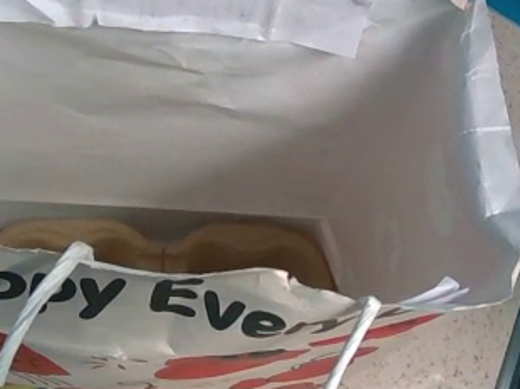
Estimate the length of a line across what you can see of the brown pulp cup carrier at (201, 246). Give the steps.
Actual span ≈ 19.5 cm
Edges: (8, 226), (324, 259)
Span in the image = √((324 - 8)² + (259 - 226)²) = 318 px
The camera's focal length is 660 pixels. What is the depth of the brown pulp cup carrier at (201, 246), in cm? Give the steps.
Distance from the camera = focal length · actual span / span in the image = 660 · 19.5 / 318 = 40.5 cm
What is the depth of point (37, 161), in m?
0.34
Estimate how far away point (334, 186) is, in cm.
37.4
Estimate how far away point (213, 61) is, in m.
0.28
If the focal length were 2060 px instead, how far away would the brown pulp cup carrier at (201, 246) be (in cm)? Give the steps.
Distance from the camera = focal length · actual span / span in the image = 2060 · 19.5 / 318 = 126.3 cm
